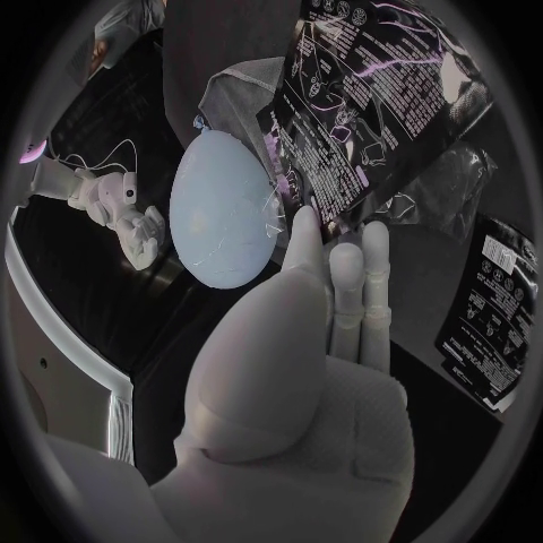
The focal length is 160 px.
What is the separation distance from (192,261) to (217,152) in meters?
0.120

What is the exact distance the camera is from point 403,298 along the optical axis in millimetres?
157

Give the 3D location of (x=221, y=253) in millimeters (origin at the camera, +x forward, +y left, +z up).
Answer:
(184, 67, 20)

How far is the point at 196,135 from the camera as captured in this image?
329 millimetres

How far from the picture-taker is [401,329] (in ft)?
0.622

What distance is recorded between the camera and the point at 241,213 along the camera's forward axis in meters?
0.170

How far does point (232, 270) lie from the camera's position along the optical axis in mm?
197

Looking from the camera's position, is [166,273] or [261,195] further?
[166,273]

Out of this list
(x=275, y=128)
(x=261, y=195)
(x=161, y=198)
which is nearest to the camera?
(x=275, y=128)

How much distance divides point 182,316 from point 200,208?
43.81 inches

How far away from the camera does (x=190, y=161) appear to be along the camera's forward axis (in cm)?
15.5

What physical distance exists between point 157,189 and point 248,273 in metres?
1.298

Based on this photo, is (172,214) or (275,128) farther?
(172,214)

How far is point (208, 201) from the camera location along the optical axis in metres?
0.161

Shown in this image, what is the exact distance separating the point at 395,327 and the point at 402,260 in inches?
4.81

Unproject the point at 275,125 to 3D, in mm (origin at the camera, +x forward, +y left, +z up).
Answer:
(116, -1, 111)

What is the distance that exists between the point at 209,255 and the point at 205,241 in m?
0.016

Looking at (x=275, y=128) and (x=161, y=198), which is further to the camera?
(x=161, y=198)

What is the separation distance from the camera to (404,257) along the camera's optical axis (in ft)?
0.417

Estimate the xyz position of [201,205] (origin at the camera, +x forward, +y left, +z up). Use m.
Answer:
(0.162, 0.085, 0.065)

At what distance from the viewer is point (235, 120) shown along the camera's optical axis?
181 millimetres

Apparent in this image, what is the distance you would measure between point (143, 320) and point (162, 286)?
33.8 centimetres

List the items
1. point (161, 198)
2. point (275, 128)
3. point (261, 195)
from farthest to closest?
point (161, 198), point (261, 195), point (275, 128)
